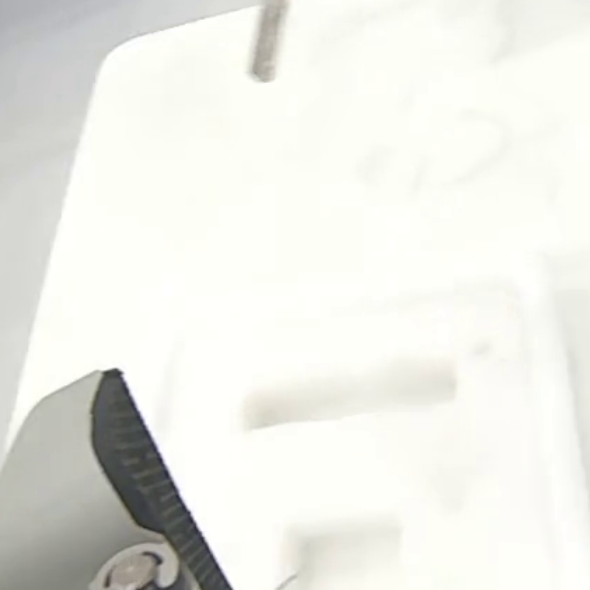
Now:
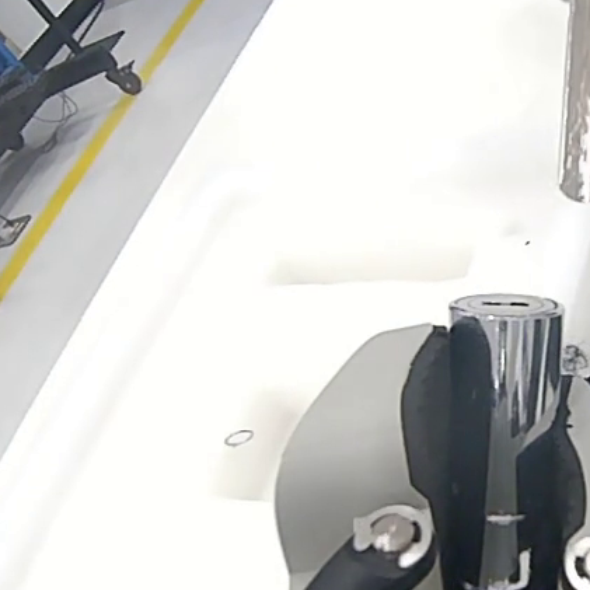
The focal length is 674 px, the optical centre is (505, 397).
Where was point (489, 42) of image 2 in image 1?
[368, 140]
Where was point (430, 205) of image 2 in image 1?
[396, 330]
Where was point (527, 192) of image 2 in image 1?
[485, 312]
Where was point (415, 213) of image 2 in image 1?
[383, 339]
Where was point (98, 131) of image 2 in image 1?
out of view
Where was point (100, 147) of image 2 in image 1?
out of view
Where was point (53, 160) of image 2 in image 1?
out of view
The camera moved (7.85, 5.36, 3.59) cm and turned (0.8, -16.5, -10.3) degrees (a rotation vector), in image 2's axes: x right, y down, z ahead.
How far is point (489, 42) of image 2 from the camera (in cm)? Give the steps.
In image 1: (368, 140)
Lens distortion: small
Corrected for the turn = (368, 140) rotated by (-0.8, 16.5, 10.3) degrees = (610, 150)
Parallax in x = 610 − 489 = 121 px
Pixels from centre = 610 − 505 = 105 px
Depth = (focal length × move right − pixels from centre × move ahead) ÷ parallax = (674 × 7.85 − 105 × 3.59) ÷ 121 = (5290.9 − 376.95) ÷ 121 = 4913.95 ÷ 121 = 40.6 cm
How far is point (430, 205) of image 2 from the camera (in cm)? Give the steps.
In image 1: (396, 330)
Lens distortion: small
Corrected for the turn = (396, 330) rotated by (-0.8, 16.5, 10.3) degrees = (603, 339)
Parallax in x = 603 − 430 = 173 px
Pixels from centre = 603 − 505 = 98 px
Depth = (focal length × move right − pixels from centre × move ahead) ÷ parallax = (674 × 7.85 − 98 × 3.59) ÷ 173 = (5290.9 − 351.82) ÷ 173 = 4939.08 ÷ 173 = 28.5 cm
